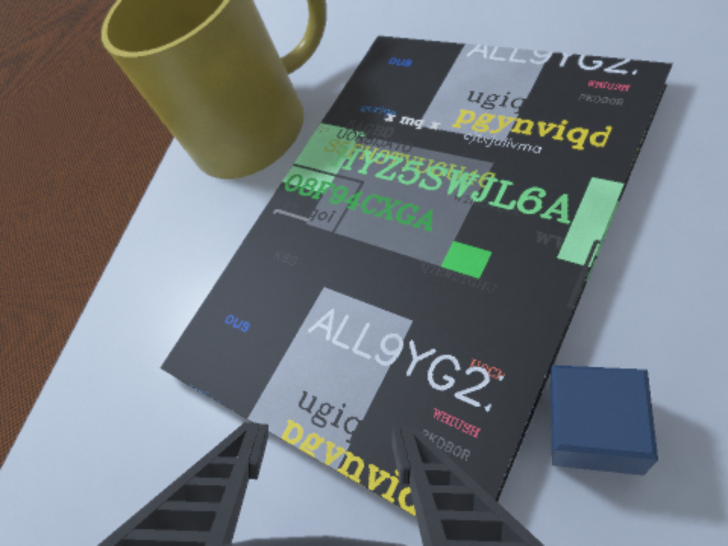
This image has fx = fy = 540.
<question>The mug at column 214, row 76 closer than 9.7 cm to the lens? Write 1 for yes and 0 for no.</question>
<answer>0</answer>
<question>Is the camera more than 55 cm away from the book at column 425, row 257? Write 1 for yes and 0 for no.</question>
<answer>0</answer>
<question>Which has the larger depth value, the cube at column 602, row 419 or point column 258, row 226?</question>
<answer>Point column 258, row 226.</answer>
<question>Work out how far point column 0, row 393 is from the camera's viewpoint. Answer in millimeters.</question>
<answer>1430 mm.</answer>
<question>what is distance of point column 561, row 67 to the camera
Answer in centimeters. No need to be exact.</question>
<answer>26 cm.</answer>
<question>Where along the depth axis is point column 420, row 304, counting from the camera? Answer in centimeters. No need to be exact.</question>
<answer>21 cm.</answer>
